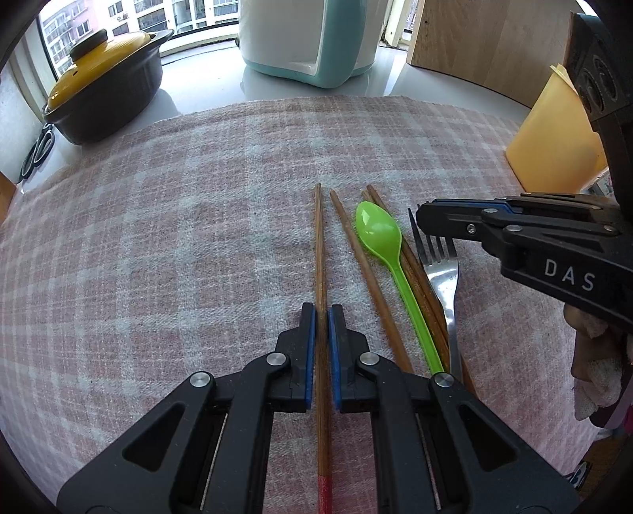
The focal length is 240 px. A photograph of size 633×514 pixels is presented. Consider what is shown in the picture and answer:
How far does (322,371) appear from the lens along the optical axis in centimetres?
11.3

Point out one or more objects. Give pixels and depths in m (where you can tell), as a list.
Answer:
- metal fork (444, 276): 0.140 m
- green plastic spoon (377, 233): 0.140 m
- pink checked cloth (158, 237): 0.135 m
- yellow container (554, 138)
- yellow lid (117, 53)
- wooden board (494, 40)

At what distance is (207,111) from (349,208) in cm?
16.4

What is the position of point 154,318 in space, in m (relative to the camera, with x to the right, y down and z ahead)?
(-0.096, 0.040, 0.116)

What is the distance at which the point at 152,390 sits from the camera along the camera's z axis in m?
0.10

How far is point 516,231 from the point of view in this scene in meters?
0.06

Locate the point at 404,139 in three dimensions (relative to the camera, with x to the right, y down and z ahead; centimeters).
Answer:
(7.6, -9.7, 19.0)

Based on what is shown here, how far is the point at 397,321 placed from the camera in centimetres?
13.0

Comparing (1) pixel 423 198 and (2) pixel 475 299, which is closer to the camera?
(2) pixel 475 299

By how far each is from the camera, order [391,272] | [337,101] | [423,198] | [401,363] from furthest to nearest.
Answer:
[337,101], [423,198], [391,272], [401,363]

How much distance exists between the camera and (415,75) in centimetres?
26.5

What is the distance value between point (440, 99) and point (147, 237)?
1.144ft

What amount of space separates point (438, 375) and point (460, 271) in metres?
0.10

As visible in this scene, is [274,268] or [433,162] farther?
[433,162]

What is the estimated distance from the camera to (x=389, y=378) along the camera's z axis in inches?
2.71

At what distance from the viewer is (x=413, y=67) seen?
0.28 meters

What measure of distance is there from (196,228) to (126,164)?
11.2 centimetres

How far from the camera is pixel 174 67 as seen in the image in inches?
9.36
